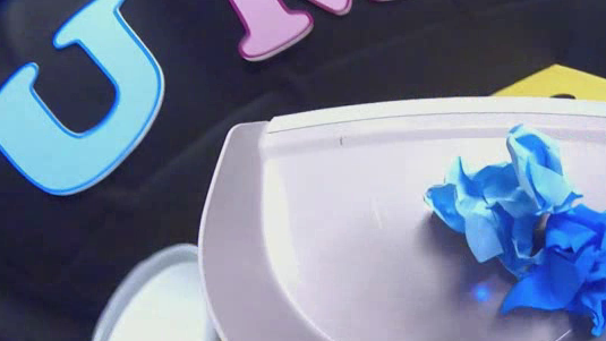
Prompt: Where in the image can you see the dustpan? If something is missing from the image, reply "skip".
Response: column 352, row 267

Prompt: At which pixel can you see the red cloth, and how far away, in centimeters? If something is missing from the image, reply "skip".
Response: skip

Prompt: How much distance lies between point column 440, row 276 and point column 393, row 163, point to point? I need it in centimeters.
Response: 6 cm

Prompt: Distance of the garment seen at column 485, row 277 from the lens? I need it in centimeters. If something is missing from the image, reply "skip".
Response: skip

